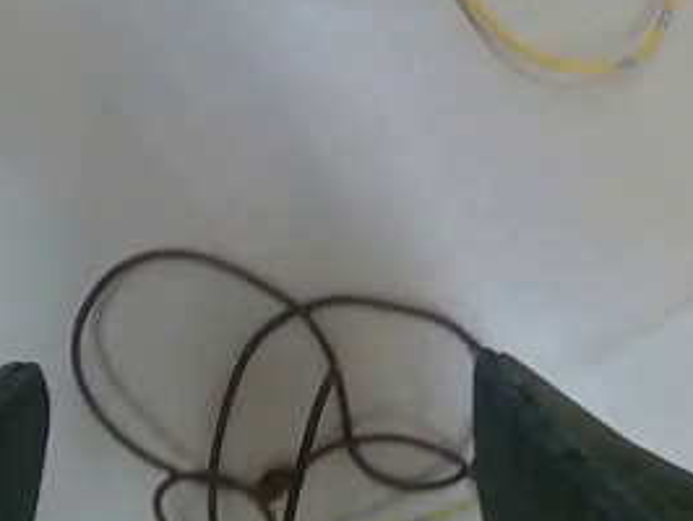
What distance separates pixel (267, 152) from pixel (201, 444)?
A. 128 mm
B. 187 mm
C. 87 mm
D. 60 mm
D
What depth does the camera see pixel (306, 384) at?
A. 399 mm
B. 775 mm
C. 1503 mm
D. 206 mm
D
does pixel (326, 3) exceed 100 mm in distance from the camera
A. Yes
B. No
A
